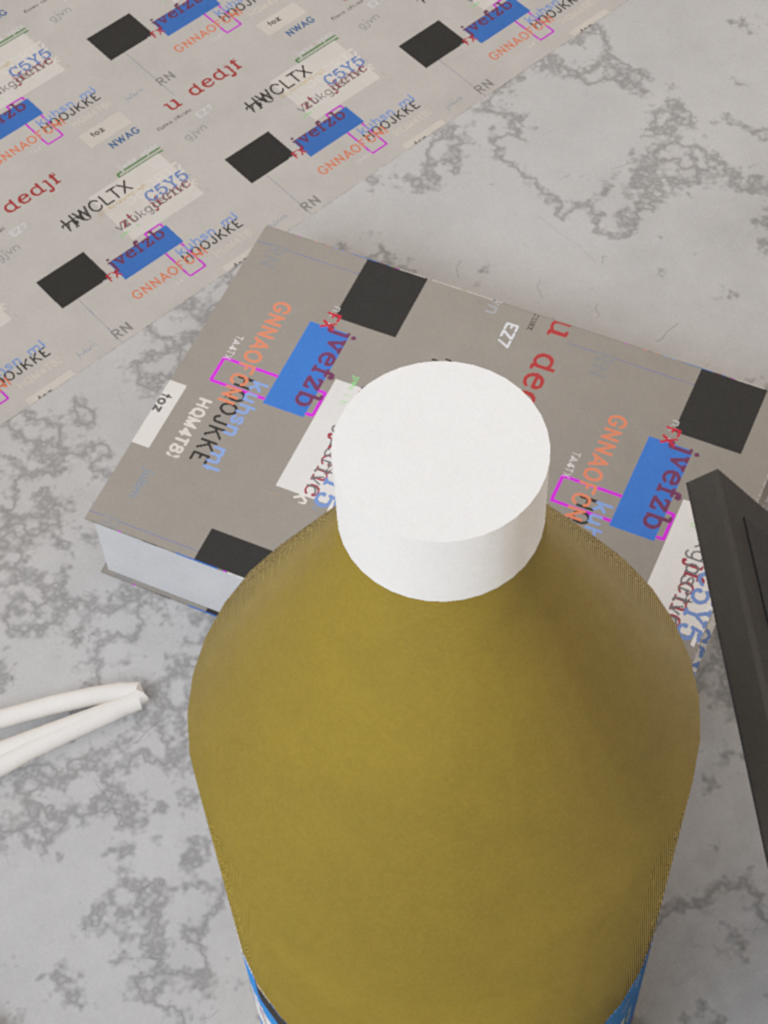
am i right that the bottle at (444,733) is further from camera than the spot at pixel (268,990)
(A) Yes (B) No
(B) No
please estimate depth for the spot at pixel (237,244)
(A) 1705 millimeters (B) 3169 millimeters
(A) 1705 millimeters
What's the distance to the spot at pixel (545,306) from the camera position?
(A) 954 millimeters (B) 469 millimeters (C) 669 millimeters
(C) 669 millimeters
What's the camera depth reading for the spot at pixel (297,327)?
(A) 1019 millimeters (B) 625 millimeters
(B) 625 millimeters
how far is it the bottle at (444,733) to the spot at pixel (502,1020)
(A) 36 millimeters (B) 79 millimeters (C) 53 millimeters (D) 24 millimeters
(B) 79 millimeters
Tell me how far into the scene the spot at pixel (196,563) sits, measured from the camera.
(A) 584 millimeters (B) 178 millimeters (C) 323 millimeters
(A) 584 millimeters
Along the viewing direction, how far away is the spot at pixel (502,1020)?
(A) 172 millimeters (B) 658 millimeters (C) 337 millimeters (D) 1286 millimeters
(C) 337 millimeters
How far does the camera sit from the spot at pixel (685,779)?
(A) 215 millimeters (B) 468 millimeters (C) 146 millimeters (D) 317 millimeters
(D) 317 millimeters
